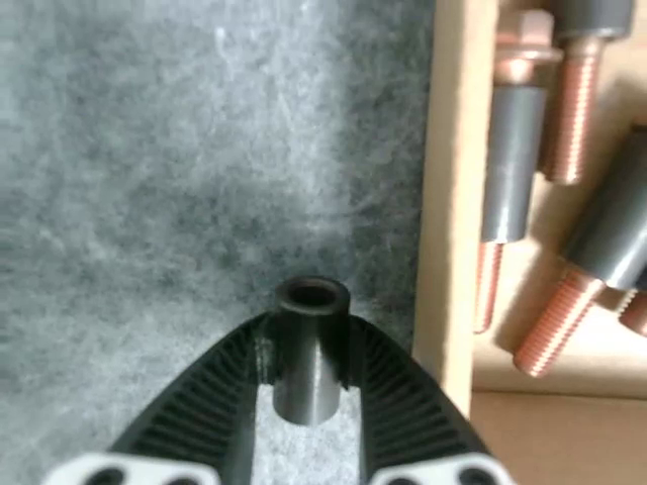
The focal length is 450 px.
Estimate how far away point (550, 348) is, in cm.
12.2
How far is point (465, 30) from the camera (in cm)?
8.1
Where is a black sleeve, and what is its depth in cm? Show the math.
Location: (310, 354)
Edges: (307, 425), (312, 276)
Span in the image = sqrt((312 - 307)^2 + (425 - 276)^2) = 149 px
Real span ≈ 3.8 cm
Depth = focal length * real span / span in the image = 450 * 3.8 / 149 = 11.5 cm
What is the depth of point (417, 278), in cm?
13.1
